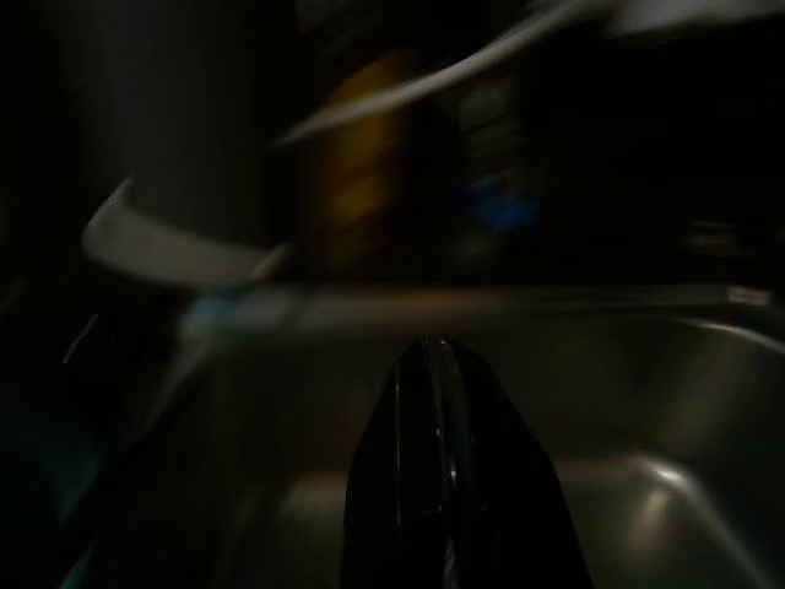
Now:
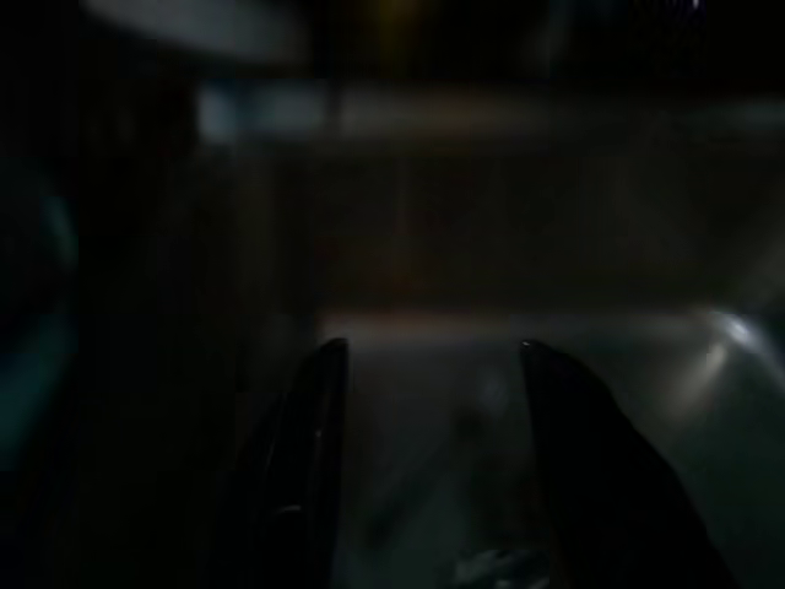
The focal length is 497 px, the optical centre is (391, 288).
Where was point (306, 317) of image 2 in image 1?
[295, 484]
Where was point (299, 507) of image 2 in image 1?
on the gripper
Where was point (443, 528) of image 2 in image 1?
out of view
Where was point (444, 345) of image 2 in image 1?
hidden
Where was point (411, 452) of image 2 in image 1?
out of view
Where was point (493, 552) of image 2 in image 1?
out of view
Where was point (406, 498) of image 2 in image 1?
out of view
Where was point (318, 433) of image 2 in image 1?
on the gripper
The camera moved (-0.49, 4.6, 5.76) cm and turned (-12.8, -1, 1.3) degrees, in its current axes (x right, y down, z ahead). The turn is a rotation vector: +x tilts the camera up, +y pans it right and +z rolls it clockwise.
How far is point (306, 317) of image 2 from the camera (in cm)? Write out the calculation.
Same point in image 1: (295, 484)
Lens distortion: small
Without the rotation = (295, 484) rotated by (12.8, 1, -1.3) degrees = (312, 366)
Parallax in y = 366 - 317 = 49 px
Pixels from centre = 366 - 288 = 78 px
Depth = (focal length * move down - pixels from centre * move ahead) / parallax = (497 * 4.6 - 78 * 5.76) / 49 = (2286.2 - 449.28) / 49 = 1836.92 / 49 = 37.5 cm
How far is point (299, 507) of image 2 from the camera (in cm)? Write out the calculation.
Same point in image 1: it moves with the camera, so can't triangulate
Depth by eye: about 6.9 cm
